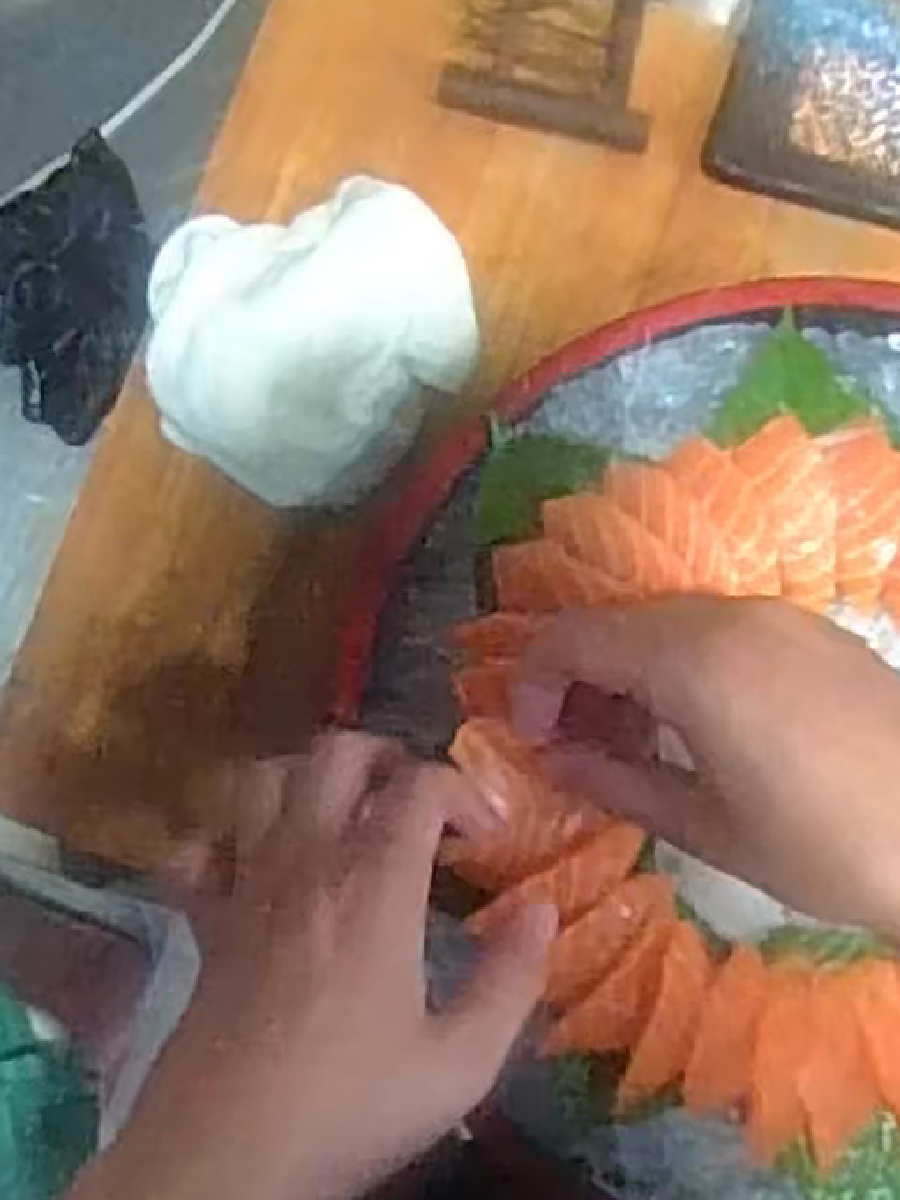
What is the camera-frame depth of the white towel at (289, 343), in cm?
50.0
